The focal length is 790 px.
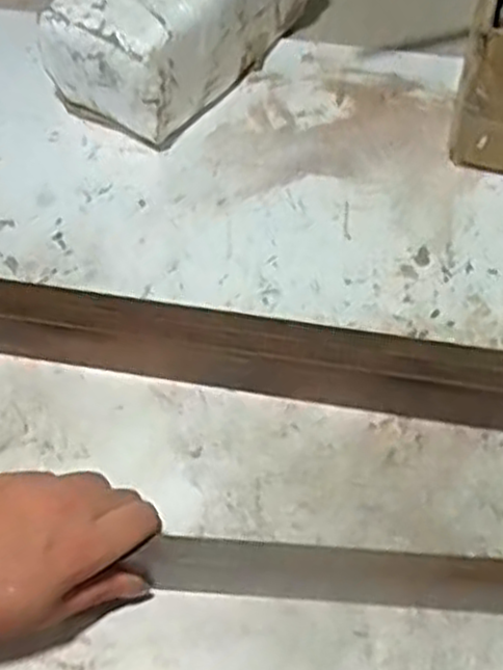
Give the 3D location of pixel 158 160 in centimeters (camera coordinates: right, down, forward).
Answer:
(-7.7, -14.4, 65.0)

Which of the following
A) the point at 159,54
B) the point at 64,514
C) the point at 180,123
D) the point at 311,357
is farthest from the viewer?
the point at 180,123

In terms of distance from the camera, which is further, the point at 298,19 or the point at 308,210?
the point at 298,19

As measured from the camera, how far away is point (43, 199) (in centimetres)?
62.6

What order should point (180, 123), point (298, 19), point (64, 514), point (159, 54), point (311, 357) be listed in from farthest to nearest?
point (298, 19)
point (180, 123)
point (159, 54)
point (311, 357)
point (64, 514)

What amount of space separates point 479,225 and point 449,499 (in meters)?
0.23

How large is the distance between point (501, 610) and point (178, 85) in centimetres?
43.3

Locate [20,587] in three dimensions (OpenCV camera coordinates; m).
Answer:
(-0.109, 0.119, 0.370)

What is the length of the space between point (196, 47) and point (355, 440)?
1.076ft

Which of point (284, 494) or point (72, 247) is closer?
point (284, 494)

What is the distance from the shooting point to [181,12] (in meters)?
0.59

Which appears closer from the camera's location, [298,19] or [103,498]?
[103,498]

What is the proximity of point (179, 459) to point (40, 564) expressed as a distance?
0.13 meters

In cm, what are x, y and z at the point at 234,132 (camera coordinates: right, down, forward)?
(-1.5, -17.2, 66.9)

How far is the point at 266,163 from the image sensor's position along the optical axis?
646mm

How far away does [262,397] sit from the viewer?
51.5 cm

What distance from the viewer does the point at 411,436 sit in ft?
1.64

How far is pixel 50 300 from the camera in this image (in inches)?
19.45

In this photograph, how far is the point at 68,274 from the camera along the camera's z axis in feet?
1.91

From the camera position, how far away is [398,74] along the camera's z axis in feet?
2.35

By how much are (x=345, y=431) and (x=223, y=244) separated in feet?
0.58

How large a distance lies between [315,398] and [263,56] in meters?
0.37

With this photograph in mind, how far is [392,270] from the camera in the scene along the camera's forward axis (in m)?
0.58
